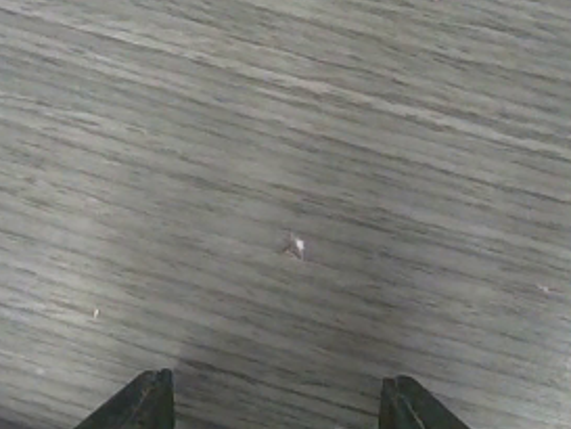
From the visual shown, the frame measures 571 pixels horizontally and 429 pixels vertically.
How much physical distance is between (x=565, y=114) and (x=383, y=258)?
40 millimetres

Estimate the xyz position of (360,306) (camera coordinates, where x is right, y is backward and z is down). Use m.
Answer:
(0.014, -0.149, 0.017)

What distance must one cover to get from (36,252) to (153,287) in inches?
0.93

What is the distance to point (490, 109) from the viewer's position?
147mm

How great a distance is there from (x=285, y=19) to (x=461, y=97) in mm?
34

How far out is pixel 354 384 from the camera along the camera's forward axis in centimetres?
15.0

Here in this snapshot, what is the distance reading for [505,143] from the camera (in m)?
0.146

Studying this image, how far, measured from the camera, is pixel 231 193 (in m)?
0.152

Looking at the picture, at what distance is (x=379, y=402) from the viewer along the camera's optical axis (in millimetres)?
145

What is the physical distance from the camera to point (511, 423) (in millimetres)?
147

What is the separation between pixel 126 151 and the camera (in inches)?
6.04

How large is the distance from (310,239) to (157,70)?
0.136 ft

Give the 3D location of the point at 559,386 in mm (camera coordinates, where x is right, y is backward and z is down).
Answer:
(50, -146, 31)

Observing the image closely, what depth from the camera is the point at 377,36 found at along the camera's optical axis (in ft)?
0.487

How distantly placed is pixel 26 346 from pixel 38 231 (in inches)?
0.88

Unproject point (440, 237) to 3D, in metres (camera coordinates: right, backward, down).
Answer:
(0.028, -0.148, 0.004)

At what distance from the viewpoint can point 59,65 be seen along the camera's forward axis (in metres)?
0.154
